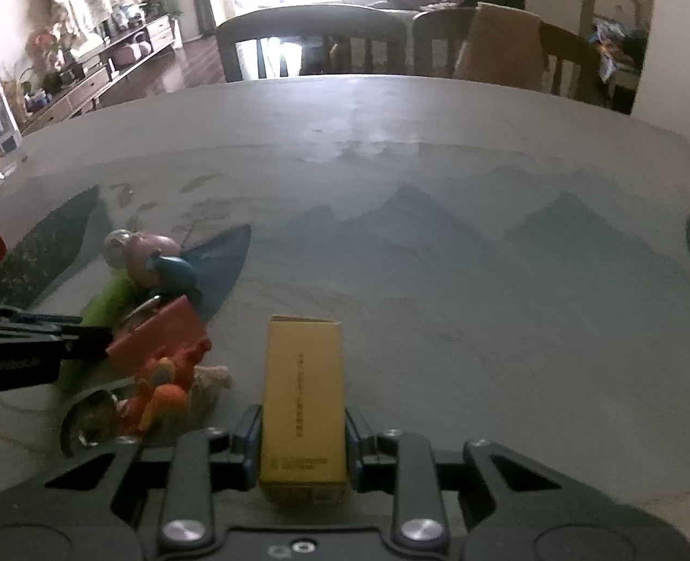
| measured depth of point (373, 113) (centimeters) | 37.7 |
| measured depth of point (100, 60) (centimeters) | 257.1 |
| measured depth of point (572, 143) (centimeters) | 34.7 |
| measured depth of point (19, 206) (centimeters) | 33.3 |
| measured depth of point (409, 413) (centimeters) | 17.6 |
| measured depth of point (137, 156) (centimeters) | 36.0 |
